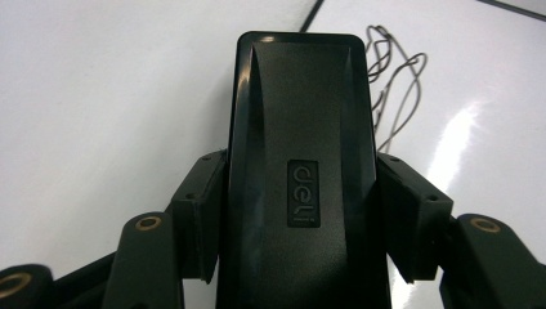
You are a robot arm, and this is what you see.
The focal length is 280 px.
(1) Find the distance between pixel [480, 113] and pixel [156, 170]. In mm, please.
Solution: Close to 153 mm.
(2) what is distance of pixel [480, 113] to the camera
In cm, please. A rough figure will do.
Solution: Roughly 13 cm from the viewpoint.
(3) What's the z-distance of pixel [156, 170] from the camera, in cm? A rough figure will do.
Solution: It's about 13 cm away.
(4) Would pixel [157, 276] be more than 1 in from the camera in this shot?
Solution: yes
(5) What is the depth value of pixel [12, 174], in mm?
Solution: I'd say 132 mm.
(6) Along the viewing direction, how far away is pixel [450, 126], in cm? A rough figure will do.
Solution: Maybe 13 cm.
